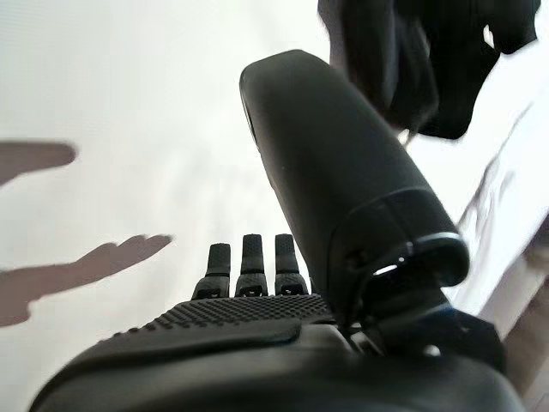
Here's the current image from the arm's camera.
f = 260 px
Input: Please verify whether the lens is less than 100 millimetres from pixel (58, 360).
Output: no
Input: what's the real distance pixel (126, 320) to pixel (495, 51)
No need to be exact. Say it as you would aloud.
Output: five hundred thirty millimetres
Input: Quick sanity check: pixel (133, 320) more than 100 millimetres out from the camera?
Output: yes
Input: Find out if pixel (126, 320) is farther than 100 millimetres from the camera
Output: yes
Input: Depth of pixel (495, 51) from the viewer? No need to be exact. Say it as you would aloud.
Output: two hundred ninety-six millimetres
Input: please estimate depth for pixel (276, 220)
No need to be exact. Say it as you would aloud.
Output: three hundred seventy-two millimetres
